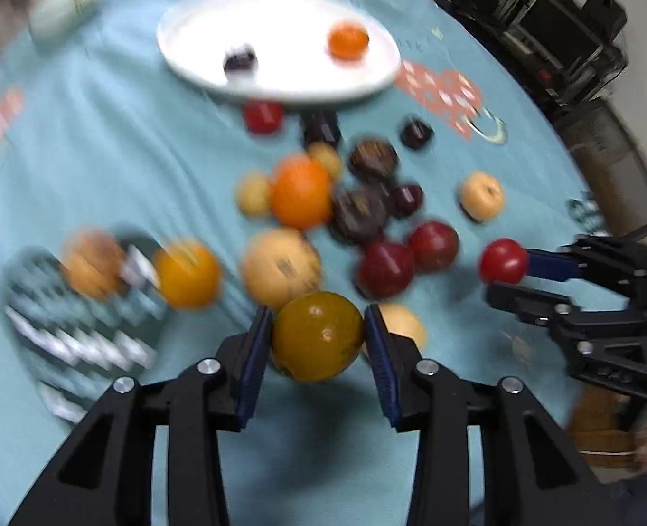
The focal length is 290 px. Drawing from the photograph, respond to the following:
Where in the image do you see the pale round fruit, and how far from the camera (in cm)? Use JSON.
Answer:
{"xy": [405, 326], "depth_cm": 15.5}

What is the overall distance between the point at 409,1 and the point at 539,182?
44.5cm

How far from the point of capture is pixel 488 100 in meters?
0.313

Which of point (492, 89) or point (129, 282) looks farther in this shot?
point (492, 89)

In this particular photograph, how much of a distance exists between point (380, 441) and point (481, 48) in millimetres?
600

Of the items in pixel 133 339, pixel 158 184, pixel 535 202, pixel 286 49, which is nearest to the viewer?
pixel 133 339

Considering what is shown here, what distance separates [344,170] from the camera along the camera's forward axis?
0.699 ft

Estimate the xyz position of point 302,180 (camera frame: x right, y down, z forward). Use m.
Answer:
(-0.012, -0.046, 0.158)

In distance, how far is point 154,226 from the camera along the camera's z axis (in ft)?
0.537

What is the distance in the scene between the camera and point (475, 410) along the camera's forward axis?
0.066m

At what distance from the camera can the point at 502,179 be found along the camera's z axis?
265 millimetres

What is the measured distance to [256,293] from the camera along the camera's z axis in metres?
0.145

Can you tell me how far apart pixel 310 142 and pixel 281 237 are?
8.7 cm

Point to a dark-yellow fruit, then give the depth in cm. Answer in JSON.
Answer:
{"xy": [317, 336], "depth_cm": 10.5}

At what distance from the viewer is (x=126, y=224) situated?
0.159m

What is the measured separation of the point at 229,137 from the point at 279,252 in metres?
0.113

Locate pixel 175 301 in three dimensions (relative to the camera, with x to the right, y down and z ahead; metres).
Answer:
(-0.076, 0.021, 0.136)

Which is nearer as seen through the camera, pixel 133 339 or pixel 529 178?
pixel 133 339

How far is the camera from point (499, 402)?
6.3 cm
